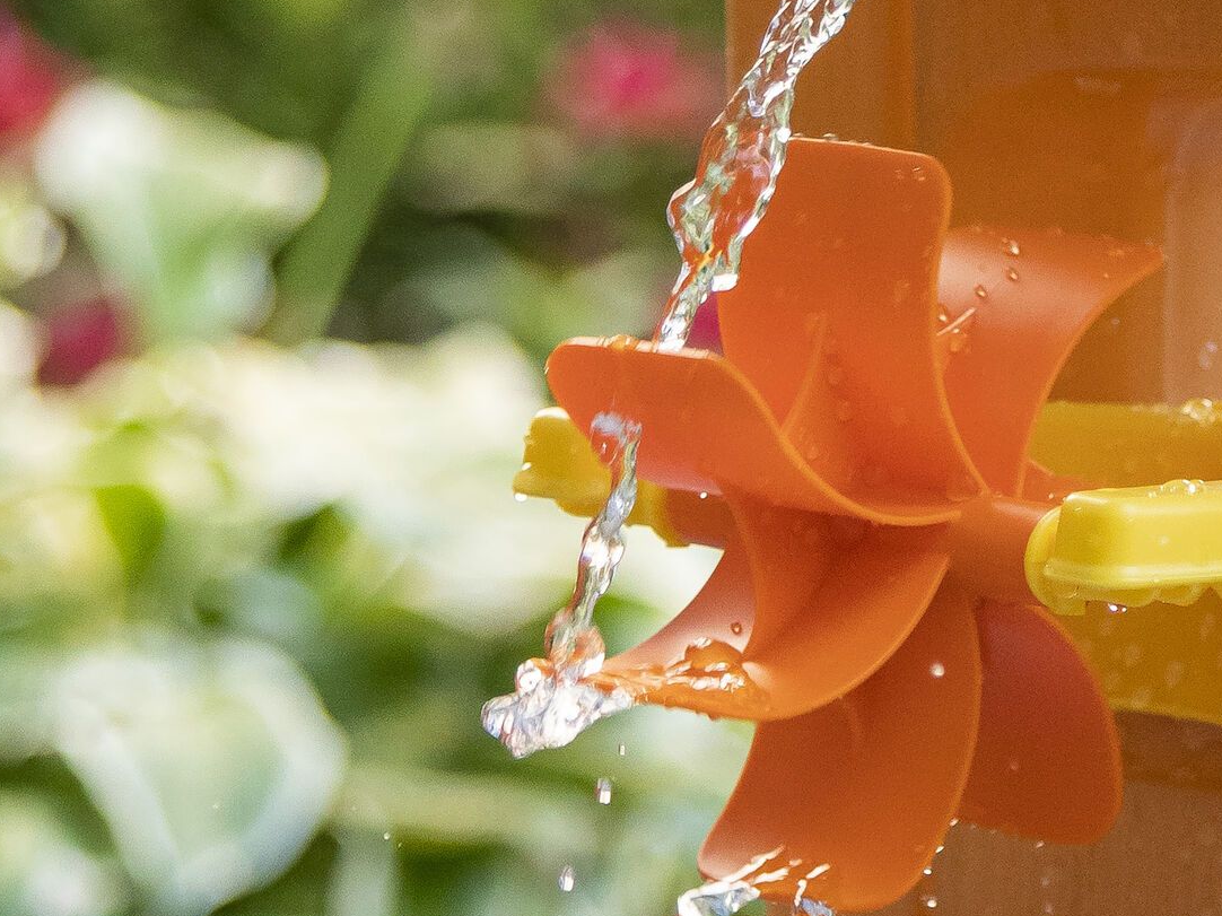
Estimate the distance from the camera to the orange water wheel blade at x=705, y=430. A rough figure will do. approx. 69 cm
depth of the spot at x=782, y=238
A rough figure will do. approx. 72 cm
Tell me the distance between the camera and the orange pinwheel. A rough figure will do. approx. 72 cm
